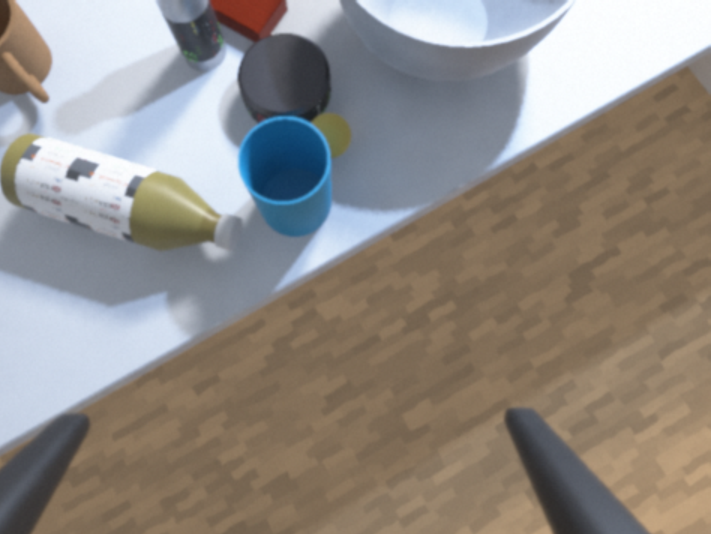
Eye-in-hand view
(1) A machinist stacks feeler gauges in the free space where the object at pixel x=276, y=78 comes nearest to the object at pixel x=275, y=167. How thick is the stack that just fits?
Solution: 0.034 m.
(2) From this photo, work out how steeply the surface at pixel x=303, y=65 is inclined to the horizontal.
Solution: 0°.
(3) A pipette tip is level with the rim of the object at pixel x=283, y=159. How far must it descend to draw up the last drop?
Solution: 0.091 m.
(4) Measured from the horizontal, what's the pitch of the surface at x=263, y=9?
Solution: 1°.
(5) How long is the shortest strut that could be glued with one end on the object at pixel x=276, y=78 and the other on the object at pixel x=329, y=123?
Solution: 0.006 m.
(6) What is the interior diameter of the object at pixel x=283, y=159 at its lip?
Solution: 0.066 m.
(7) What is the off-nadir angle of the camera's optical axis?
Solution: 13°.
